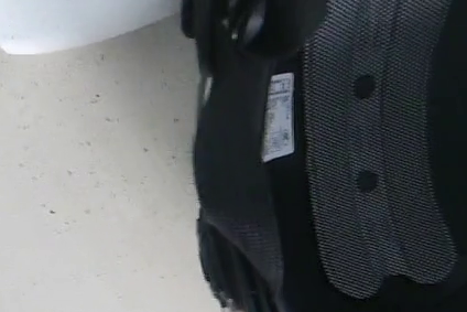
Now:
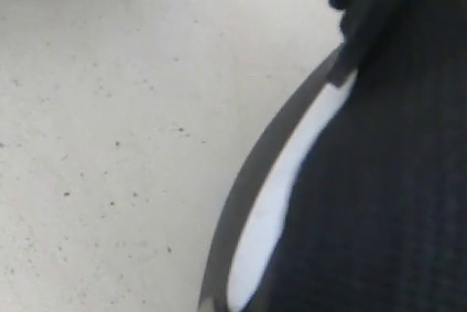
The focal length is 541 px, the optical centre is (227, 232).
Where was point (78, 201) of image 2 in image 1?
[155, 155]
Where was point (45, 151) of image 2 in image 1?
[136, 124]
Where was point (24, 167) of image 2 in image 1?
[124, 133]
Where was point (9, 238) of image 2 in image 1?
[114, 176]
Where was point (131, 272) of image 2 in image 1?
[186, 202]
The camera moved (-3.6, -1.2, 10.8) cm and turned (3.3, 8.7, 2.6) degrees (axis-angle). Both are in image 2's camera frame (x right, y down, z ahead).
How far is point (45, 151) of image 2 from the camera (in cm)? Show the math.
In image 1: (136, 124)
Lens distortion: small
With the camera's turn undone = (136, 124) rotated by (-3.3, -8.7, -2.6) degrees = (46, 159)
Disparity in y = 159 − 151 = 8 px, too small to triangulate
Depth by eye ≈ 18.3 cm
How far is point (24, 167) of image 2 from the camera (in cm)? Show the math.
In image 1: (124, 133)
Lens distortion: small
With the camera's turn undone = (124, 133) rotated by (-3.3, -8.7, -2.6) degrees = (33, 168)
Disparity in x = 33 − 24 = 9 px, too small to triangulate
Depth by eye ≈ 18.1 cm
